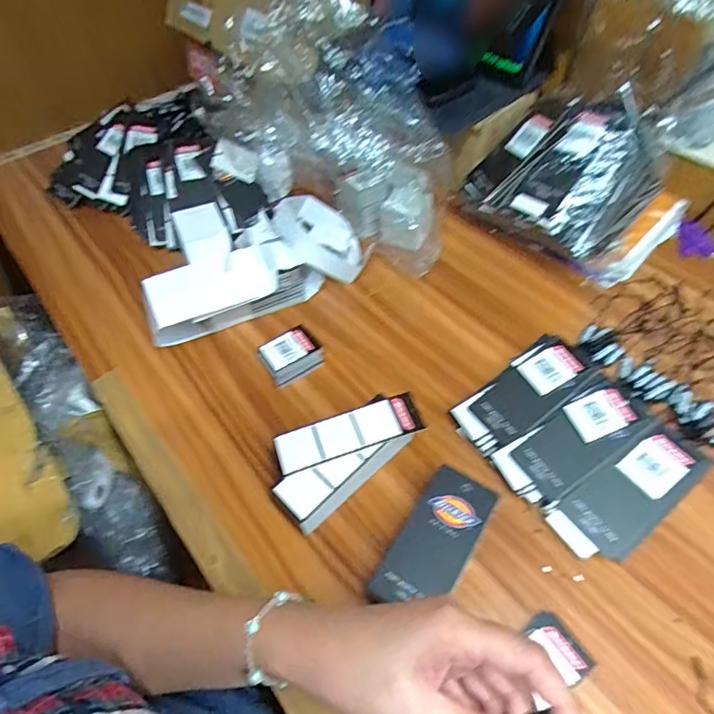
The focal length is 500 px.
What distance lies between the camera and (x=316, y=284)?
54.4 centimetres

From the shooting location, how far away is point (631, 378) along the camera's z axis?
452 millimetres

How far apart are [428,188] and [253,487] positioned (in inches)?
14.78

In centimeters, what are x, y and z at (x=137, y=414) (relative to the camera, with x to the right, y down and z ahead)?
(-20.6, 5.4, 47.0)

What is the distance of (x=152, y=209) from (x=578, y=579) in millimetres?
572

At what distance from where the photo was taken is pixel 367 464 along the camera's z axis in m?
0.395

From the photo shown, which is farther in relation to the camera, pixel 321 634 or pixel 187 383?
pixel 187 383

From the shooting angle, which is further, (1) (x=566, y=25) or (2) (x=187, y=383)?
(1) (x=566, y=25)

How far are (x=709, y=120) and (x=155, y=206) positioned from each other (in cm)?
62.3

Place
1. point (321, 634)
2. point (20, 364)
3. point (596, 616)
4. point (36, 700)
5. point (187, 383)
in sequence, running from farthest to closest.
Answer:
point (20, 364)
point (187, 383)
point (596, 616)
point (321, 634)
point (36, 700)

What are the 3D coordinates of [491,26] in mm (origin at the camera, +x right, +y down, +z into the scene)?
(155, -380, 575)

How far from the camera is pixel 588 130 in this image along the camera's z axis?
50.5cm

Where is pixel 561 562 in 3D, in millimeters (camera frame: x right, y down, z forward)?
(151, 151, 367)

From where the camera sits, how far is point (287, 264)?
1.671 feet

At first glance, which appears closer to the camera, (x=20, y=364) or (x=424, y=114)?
(x=424, y=114)

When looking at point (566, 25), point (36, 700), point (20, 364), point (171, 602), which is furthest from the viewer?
point (20, 364)

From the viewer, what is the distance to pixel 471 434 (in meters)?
0.429

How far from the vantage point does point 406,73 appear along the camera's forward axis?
0.562m

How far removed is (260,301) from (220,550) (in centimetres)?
24.1

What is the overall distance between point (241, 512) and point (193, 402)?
0.391ft

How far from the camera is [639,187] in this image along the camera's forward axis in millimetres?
515

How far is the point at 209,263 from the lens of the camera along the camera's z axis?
47.8 centimetres

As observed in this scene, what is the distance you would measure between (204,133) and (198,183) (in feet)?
0.278
